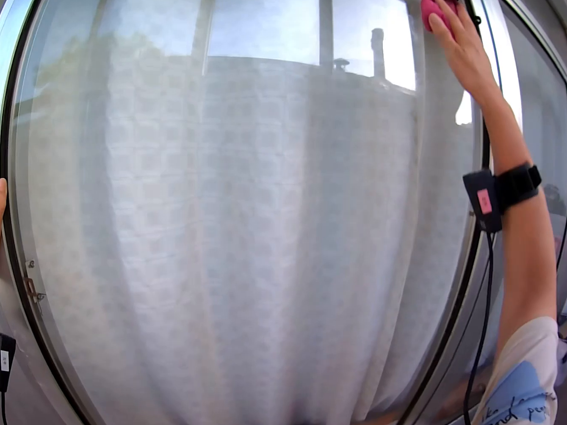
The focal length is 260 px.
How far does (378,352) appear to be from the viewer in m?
0.56

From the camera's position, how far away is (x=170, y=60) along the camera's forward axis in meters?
0.32

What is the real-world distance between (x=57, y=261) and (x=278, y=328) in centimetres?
43.0

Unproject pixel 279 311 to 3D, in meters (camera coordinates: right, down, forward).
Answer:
(-0.007, 0.173, 0.434)

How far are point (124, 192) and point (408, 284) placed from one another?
63.3cm

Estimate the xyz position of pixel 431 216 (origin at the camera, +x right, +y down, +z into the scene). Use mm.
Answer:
(336, 7, 524)

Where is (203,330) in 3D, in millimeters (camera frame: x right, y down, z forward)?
(-157, 231, 459)

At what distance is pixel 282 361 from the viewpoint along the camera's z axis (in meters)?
0.49

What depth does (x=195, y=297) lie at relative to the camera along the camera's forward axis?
1.441 ft

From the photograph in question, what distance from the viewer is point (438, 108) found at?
45.6cm

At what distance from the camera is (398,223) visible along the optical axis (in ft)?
1.32

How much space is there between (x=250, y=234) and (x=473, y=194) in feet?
1.06

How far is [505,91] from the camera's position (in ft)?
0.83

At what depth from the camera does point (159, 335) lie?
14.46 inches

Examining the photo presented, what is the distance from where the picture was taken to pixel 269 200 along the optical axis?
382 millimetres
